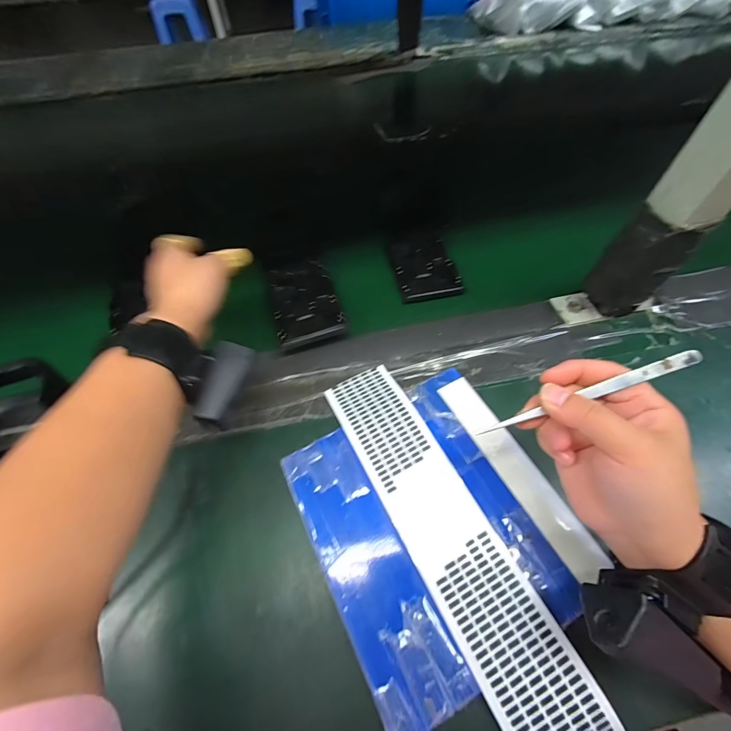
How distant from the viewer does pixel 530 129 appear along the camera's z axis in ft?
4.195

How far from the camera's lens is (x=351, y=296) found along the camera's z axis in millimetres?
420

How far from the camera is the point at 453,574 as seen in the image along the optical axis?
25.0cm

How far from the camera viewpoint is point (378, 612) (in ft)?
0.798

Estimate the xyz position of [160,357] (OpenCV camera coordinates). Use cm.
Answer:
(-14.7, -0.6, 24.2)

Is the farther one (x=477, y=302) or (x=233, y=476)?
(x=477, y=302)

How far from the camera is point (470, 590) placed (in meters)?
0.244

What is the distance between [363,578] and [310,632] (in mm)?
52

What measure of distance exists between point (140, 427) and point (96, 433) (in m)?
0.023

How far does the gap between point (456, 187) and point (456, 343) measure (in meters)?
1.426

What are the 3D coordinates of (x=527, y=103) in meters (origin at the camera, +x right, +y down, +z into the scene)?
(0.585, -0.950, 1.225)

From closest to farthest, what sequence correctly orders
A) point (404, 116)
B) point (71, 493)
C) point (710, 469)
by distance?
point (71, 493), point (710, 469), point (404, 116)

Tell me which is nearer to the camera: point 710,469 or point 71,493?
point 71,493

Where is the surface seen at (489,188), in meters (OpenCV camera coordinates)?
(0.547, -0.780, 1.491)

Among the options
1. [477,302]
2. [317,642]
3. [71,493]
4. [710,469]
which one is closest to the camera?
[71,493]

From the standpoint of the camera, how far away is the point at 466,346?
0.367 metres

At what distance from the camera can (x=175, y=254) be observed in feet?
0.988

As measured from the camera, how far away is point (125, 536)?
194mm

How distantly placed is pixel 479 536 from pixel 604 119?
1.541 meters

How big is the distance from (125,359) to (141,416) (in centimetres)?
4.3

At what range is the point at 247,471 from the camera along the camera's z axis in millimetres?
303

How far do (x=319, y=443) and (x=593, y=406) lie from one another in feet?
0.698
